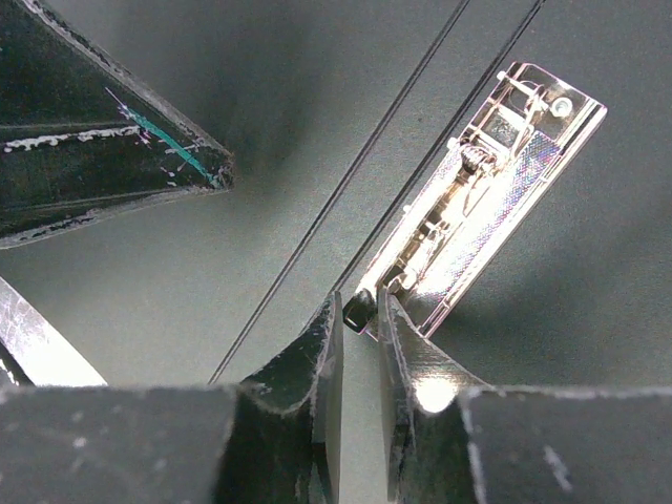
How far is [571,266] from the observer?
0.130m

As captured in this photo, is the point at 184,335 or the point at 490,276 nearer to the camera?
the point at 490,276

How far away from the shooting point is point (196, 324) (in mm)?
188

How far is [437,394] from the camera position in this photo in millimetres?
71

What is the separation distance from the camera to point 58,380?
0.739 feet

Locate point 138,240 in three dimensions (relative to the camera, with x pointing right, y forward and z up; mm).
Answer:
(-83, 197, 5)

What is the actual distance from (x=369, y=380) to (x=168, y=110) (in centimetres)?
10.9

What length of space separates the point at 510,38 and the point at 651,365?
105 mm

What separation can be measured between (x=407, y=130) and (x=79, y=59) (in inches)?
3.67

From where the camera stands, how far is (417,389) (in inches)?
2.89

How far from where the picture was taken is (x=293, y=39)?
0.161m

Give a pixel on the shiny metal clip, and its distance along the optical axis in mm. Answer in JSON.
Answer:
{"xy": [482, 201], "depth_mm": 138}

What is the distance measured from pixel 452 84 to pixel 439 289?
6.5 cm

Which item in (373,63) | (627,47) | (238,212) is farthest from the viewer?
(238,212)

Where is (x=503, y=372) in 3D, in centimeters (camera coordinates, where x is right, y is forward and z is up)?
(5.3, 14.0, -3.8)

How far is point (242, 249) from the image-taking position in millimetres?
177

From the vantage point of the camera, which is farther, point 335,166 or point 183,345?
point 183,345

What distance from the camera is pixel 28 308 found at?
0.230 meters
